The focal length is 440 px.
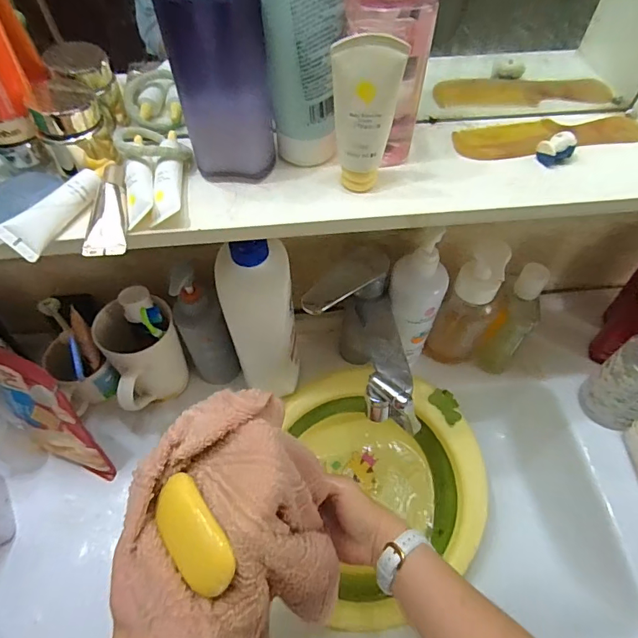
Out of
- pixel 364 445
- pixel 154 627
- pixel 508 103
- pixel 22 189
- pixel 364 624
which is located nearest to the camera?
pixel 154 627

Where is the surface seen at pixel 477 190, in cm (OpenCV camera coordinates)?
(12.0, -9.7, 33.2)

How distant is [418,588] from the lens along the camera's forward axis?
362mm

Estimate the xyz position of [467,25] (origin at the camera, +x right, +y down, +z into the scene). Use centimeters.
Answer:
(20.1, -39.7, 59.6)

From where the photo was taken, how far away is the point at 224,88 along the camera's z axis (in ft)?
0.92

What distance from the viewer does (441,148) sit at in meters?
0.36

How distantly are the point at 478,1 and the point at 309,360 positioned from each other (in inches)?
20.54

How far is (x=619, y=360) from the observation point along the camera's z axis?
49.0 centimetres

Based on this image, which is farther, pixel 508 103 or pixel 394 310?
pixel 394 310

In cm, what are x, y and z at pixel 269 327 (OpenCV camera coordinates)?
(-4.9, 0.8, 44.2)

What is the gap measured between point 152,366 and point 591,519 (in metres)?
0.54

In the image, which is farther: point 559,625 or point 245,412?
point 559,625

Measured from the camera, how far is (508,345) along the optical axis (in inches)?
21.17

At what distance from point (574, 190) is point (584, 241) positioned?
26.6cm

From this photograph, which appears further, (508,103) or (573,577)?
(573,577)

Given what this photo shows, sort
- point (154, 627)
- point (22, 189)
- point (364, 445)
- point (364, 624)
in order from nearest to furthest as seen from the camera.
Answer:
point (154, 627), point (22, 189), point (364, 624), point (364, 445)

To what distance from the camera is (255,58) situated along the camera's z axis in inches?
10.82

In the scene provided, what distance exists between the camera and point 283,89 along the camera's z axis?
11.55 inches

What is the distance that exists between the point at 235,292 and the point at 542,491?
48.3cm

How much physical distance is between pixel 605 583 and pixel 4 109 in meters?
0.73

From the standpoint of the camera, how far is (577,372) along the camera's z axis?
585 millimetres

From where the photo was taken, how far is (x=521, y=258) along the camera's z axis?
1.808 feet

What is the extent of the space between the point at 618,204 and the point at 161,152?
13.38 inches
